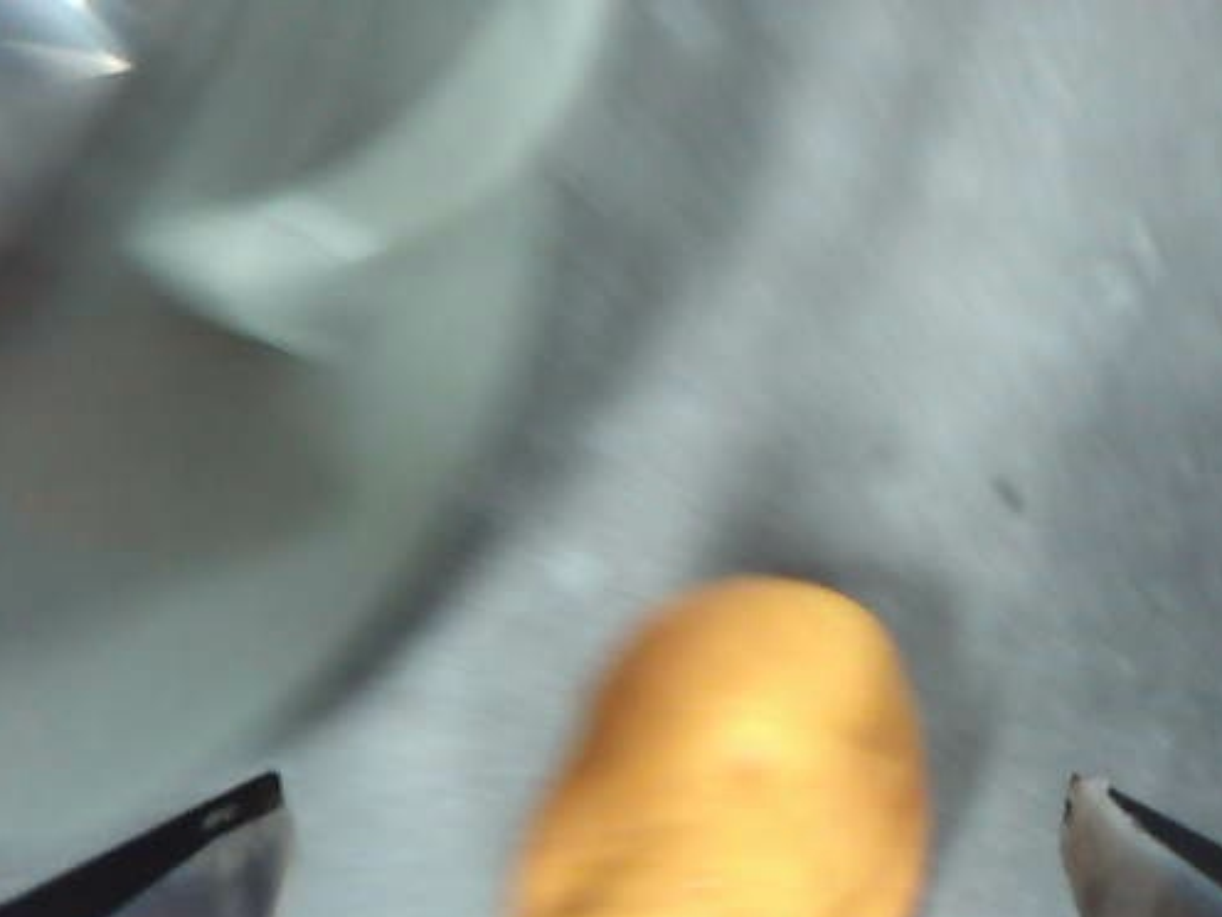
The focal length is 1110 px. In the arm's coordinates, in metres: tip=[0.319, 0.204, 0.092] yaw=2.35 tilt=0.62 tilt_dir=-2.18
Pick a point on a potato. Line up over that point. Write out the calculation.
Potato: pixel (720, 873)
Spot straight below the gripper: (705, 812)
Offset right in the image ≈ 0.003 m
Offset up in the image ≈ -0.008 m
Image right, in the arm's axes = (cos(yaw), sin(yaw)) = (cos(2.35), sin(2.35)) = (-0.703, 0.711)
Image up, in the arm's axes = (-sin(yaw), cos(yaw)) = (-0.711, -0.703)
Move = offset right * image right + offset up * image up = 0.003 * (-0.703, 0.711) + (-0.008) * (-0.711, -0.703) = (0.004, 0.008) m
Target = tip + move = (0.319, 0.204) + (0.004, 0.008) = (0.323, 0.212) m
Length of the move = sqrt(0.004^2 + 0.008^2) = 0.009 m
Lined up already (within 0.02 m)? 0.009 < 0.02, so yes
